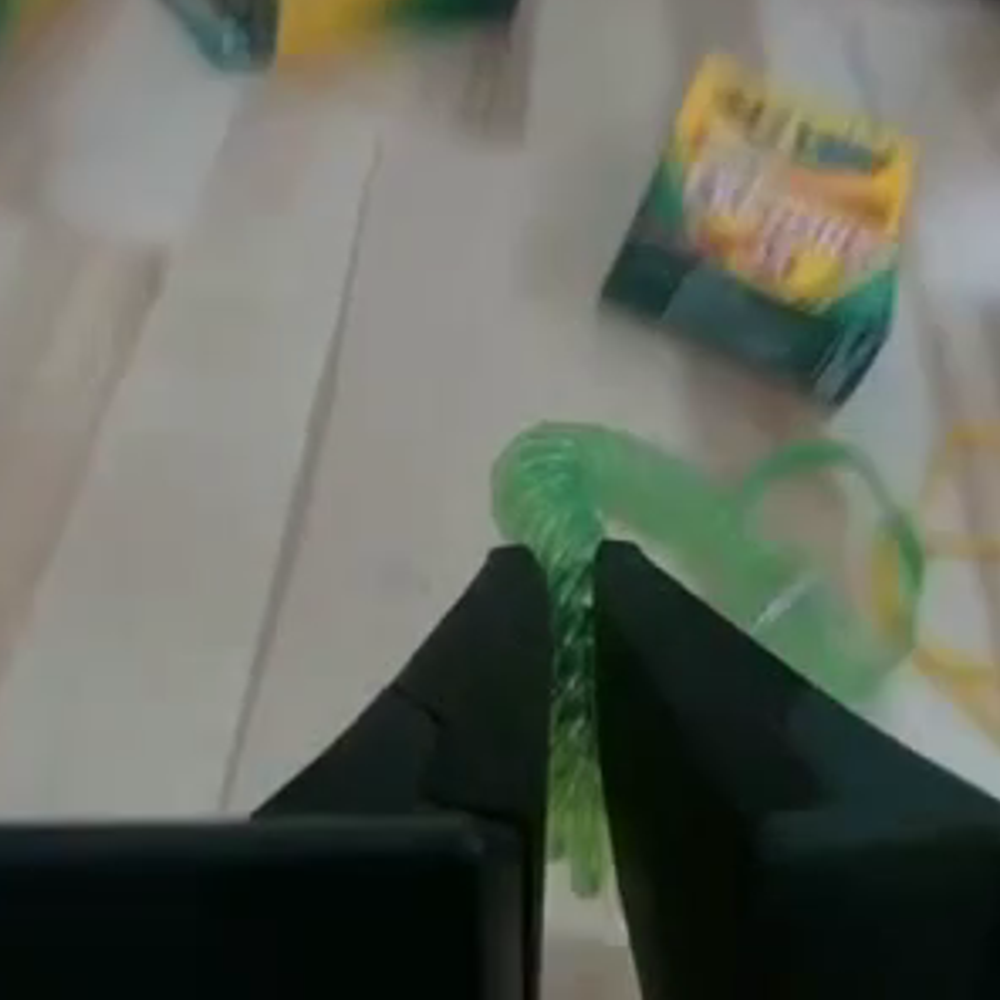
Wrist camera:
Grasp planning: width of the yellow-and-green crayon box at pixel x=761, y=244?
Around 71 millimetres across.
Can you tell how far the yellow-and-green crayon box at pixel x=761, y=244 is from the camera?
I'd estimate 296 millimetres.
